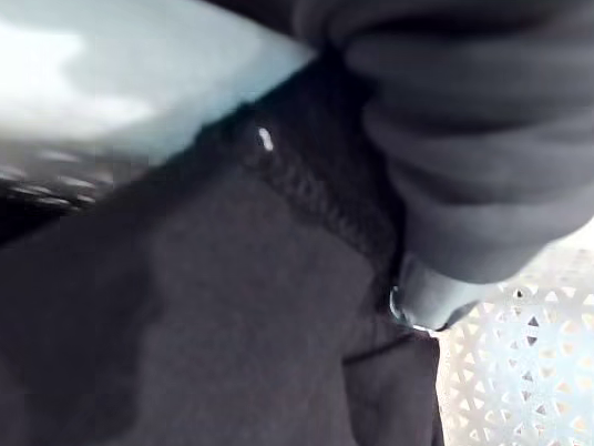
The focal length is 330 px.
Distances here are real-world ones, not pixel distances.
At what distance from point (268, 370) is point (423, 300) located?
0.041 meters

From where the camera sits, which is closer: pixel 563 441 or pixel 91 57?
pixel 91 57

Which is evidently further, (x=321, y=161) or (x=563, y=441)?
(x=563, y=441)

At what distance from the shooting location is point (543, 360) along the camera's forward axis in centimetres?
13.1

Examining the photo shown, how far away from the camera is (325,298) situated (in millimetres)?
68

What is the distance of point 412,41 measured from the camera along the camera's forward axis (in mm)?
48

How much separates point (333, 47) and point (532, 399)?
0.522 ft

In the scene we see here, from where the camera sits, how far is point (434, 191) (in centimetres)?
6.0

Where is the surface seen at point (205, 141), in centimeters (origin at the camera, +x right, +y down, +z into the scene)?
(-1.7, -1.5, 6.3)

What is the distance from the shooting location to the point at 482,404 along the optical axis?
155mm

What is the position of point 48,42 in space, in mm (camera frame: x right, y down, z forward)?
(-36, -26, 52)

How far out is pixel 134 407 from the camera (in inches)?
1.95

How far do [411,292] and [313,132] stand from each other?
44mm

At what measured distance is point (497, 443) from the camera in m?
0.145

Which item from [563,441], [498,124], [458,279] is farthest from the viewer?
[563,441]

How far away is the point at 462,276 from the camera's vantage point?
6.8cm

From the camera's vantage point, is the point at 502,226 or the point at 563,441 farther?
the point at 563,441

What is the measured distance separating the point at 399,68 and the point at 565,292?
13.0 cm

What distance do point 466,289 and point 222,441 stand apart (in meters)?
0.056

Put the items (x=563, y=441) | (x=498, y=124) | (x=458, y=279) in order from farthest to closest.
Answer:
(x=563, y=441), (x=458, y=279), (x=498, y=124)

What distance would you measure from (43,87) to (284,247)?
0.047 meters

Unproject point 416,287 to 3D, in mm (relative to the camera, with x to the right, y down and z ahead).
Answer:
(28, 15, 76)

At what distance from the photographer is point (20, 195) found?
83 millimetres
